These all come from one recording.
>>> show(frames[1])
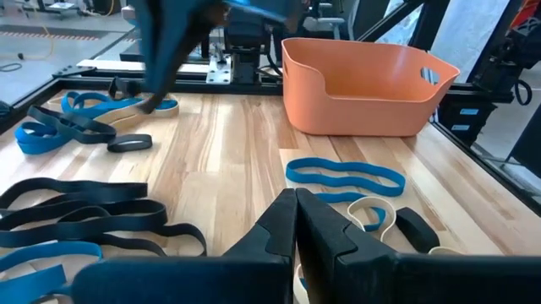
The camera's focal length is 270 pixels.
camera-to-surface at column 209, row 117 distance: 0.491 m
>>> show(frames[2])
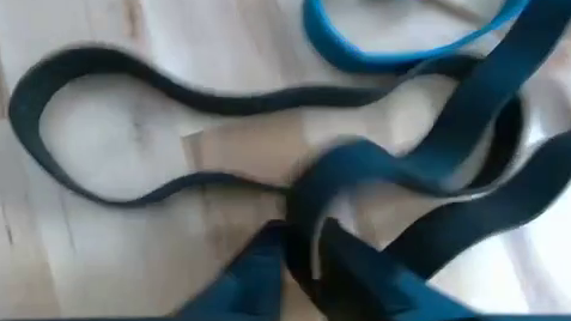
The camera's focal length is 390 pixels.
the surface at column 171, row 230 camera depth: 0.110 m
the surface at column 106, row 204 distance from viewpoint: 0.108 m
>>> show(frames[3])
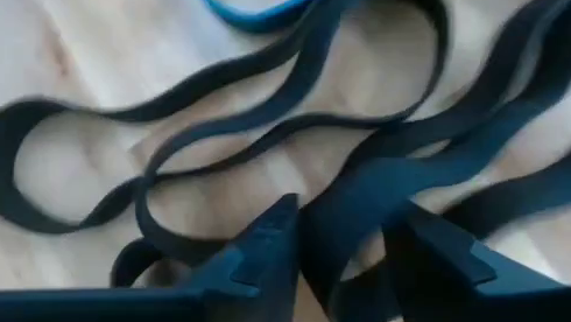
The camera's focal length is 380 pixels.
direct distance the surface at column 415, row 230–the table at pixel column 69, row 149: 0.115 m
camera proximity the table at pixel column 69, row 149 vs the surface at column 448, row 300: the surface at column 448, row 300
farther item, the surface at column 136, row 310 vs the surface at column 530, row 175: the surface at column 530, row 175
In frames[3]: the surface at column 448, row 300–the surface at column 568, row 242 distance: 0.068 m
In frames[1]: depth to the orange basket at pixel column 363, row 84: 0.579 m
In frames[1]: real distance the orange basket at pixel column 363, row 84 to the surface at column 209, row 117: 0.330 m
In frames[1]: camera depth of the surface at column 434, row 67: 0.477 m
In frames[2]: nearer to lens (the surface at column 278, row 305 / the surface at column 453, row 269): the surface at column 278, row 305
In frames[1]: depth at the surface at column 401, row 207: 0.336 m
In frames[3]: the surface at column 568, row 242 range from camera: 0.106 m
